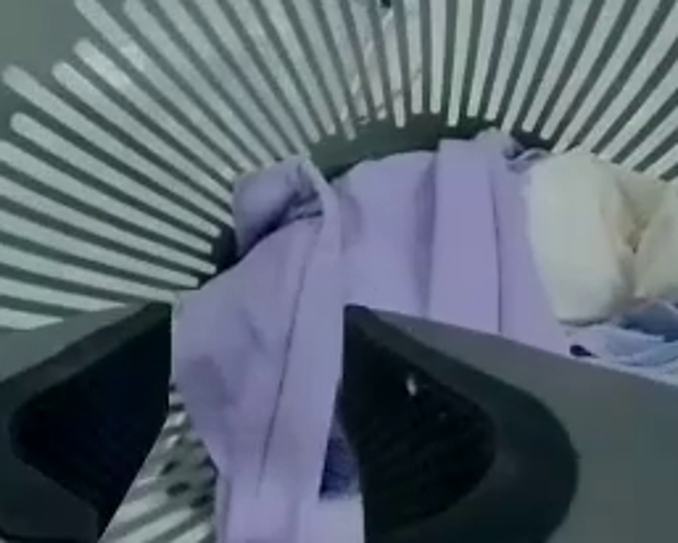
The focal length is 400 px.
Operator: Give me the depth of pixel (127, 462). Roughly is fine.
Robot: roughly 9 centimetres
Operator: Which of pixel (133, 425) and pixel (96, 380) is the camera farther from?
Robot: pixel (133, 425)
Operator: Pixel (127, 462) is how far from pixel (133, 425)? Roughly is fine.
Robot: roughly 1 centimetre
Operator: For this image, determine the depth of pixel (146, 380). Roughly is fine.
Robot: roughly 9 centimetres
